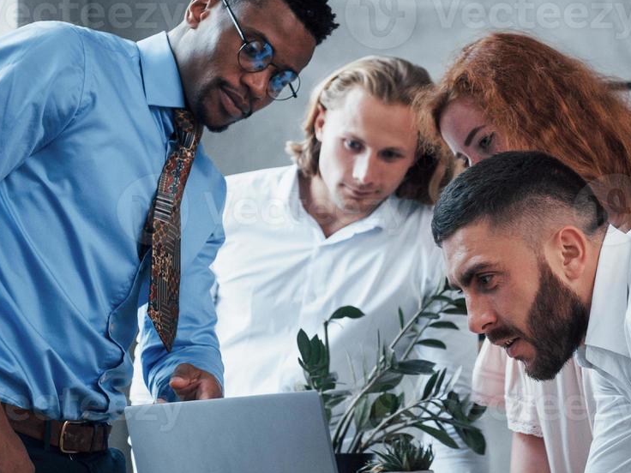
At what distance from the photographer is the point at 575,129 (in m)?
2.00

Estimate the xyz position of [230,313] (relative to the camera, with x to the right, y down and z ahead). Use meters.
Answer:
(-0.21, 0.19, 2.95)

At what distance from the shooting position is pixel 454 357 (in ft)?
8.60

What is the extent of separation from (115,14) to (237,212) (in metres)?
1.35

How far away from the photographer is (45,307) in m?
1.74

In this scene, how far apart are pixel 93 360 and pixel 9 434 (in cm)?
27

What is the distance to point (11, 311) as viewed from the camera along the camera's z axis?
5.55 feet

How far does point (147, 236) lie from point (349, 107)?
1001 millimetres

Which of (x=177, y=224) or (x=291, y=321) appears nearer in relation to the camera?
(x=177, y=224)

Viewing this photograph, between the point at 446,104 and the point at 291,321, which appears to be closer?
the point at 446,104

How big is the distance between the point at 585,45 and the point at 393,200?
54.5 inches

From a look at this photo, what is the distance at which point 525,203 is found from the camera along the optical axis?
148cm

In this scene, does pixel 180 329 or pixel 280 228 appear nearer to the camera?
pixel 180 329

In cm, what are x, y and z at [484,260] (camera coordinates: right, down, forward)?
(21, 3, 147)

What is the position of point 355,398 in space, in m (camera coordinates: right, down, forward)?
(0.07, 0.29, 2.13)

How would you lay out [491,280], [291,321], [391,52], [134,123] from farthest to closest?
[391,52] → [291,321] → [134,123] → [491,280]

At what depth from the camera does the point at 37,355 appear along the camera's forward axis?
5.52ft

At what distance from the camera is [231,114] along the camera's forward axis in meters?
2.00

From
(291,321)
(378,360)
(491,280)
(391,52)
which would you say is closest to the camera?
(491,280)

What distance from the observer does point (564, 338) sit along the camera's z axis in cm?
148

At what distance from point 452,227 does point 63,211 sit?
0.59m

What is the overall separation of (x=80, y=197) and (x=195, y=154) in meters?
0.28

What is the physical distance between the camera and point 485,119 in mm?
2086
